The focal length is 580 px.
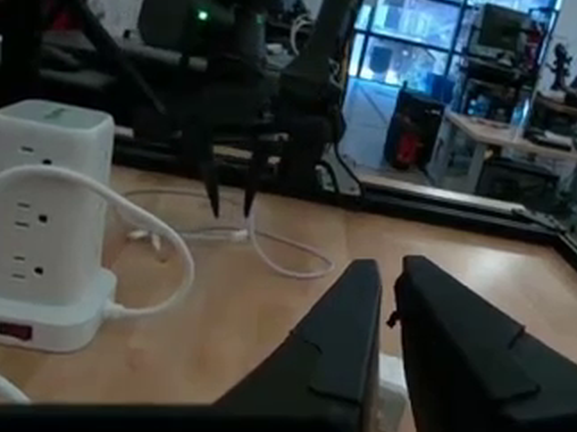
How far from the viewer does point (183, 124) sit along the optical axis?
553mm

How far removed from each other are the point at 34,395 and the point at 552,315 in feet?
1.555

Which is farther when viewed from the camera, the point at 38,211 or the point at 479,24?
the point at 479,24

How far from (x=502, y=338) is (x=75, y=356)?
0.371 metres

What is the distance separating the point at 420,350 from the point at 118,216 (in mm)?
556

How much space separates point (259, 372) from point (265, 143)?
53.2 cm

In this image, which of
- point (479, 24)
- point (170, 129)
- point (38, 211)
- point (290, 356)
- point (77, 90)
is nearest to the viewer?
point (290, 356)

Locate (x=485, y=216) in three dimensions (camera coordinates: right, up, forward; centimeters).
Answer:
(27.7, -0.1, 79.3)

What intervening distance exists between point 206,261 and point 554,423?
0.515 meters

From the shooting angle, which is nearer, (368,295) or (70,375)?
(368,295)

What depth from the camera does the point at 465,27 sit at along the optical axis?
15.726 feet

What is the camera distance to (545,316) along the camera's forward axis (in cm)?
57.4

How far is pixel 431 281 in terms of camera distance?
88 millimetres

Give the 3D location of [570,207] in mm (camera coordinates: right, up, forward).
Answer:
(1882, 51, 3699)

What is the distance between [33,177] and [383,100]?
4.732 metres

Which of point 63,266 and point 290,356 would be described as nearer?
point 290,356

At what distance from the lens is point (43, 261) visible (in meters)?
0.378

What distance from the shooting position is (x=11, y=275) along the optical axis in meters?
0.383

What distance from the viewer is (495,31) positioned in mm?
4588

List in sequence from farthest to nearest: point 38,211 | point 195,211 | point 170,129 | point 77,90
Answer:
point 77,90 → point 195,211 → point 170,129 → point 38,211

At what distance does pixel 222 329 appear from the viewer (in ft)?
1.484

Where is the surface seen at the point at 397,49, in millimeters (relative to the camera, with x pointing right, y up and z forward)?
(940, 1436, 4815)

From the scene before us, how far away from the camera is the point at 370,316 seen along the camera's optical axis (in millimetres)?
77
